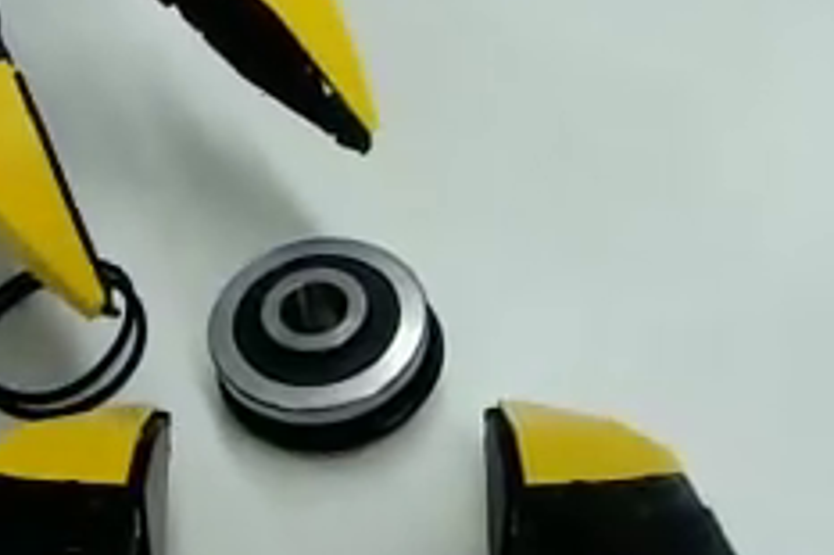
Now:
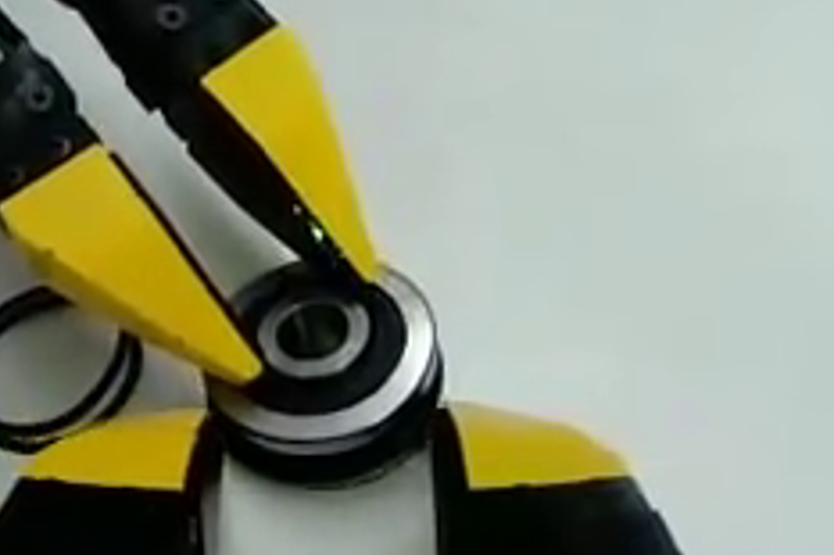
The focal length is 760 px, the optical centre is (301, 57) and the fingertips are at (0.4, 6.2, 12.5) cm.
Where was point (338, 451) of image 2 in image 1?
[332, 421]
